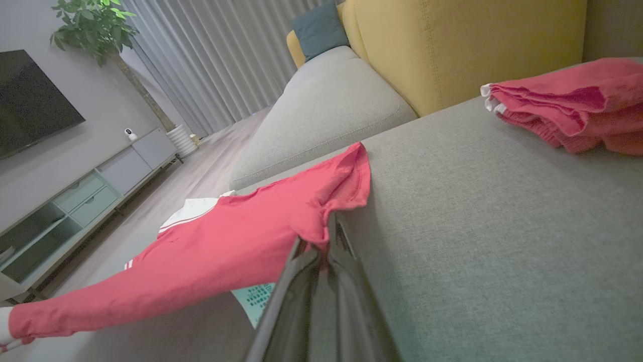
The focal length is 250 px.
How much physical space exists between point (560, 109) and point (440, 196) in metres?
0.113

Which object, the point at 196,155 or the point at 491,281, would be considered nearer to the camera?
the point at 491,281

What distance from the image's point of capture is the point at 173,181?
2545mm

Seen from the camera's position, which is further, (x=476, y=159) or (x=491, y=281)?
(x=476, y=159)

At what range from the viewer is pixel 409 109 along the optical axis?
621 mm

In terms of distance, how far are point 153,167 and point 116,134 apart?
56.6 centimetres

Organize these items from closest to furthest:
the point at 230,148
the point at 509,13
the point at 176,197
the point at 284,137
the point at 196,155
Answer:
the point at 509,13 < the point at 284,137 < the point at 176,197 < the point at 230,148 < the point at 196,155

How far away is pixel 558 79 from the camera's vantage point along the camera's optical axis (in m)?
0.219

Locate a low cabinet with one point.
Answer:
[76, 200]

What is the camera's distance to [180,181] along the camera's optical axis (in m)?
2.395

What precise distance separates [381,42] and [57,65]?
10.496 feet

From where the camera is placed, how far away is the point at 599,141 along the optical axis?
0.191 m

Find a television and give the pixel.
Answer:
(30,100)

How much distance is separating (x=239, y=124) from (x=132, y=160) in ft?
4.868

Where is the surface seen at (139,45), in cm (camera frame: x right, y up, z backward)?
(-248.7, 211.8, -326.1)

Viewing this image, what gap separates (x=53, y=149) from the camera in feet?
6.681

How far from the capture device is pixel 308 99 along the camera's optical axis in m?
0.927

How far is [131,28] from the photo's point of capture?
8.712 feet

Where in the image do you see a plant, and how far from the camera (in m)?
(91, 25), 2.361 m

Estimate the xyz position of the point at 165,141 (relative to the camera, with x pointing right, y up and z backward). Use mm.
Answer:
(-1850, 706, -2888)
